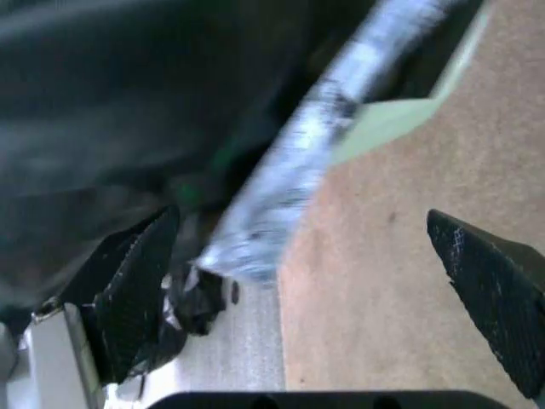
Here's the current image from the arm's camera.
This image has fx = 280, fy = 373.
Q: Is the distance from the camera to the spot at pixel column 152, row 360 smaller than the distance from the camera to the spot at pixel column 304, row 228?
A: No.
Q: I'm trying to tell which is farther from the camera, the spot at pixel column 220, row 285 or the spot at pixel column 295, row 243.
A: The spot at pixel column 220, row 285.
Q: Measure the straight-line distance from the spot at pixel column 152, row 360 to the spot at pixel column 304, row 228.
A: About 96.7 centimeters.
